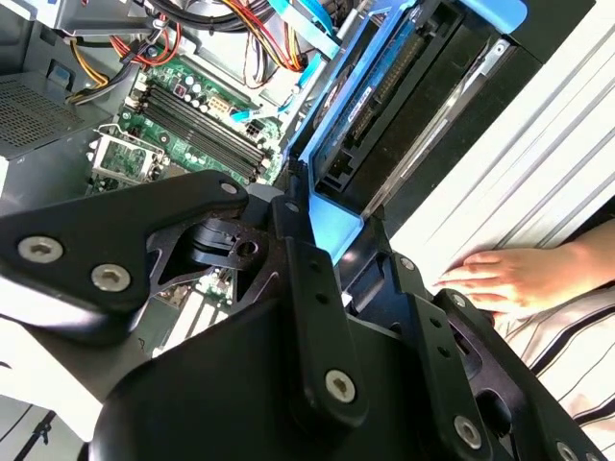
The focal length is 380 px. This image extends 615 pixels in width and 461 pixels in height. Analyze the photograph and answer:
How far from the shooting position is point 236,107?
38.0 centimetres

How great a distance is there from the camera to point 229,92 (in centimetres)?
37.7

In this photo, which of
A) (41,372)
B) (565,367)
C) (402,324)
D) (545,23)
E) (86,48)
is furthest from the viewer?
(565,367)

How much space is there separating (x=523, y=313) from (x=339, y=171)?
393 millimetres

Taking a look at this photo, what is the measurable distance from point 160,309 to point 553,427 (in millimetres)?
422

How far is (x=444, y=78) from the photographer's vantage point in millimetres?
128

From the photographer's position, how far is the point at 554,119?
0.386 meters

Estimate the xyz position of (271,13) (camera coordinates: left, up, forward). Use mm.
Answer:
(28, 172, 303)

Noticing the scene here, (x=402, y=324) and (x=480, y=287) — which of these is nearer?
(x=402, y=324)

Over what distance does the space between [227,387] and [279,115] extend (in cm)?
33.7

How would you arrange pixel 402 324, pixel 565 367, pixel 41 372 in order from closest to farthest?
pixel 41 372 → pixel 402 324 → pixel 565 367

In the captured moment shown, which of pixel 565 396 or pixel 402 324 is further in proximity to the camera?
pixel 565 396

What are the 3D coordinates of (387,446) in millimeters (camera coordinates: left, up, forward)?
(-14, -38, 65)

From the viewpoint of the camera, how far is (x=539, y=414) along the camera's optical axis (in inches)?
3.36

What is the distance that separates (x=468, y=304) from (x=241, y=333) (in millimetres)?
80

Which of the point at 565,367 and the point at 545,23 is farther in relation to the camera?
the point at 565,367

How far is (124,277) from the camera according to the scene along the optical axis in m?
0.068

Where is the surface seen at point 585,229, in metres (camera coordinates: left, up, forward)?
(-0.332, -0.001, 0.446)

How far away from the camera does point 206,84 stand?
14.70 inches

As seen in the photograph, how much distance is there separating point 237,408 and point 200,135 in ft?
1.215

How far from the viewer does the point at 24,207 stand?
0.332m

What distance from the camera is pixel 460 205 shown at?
17.18 inches
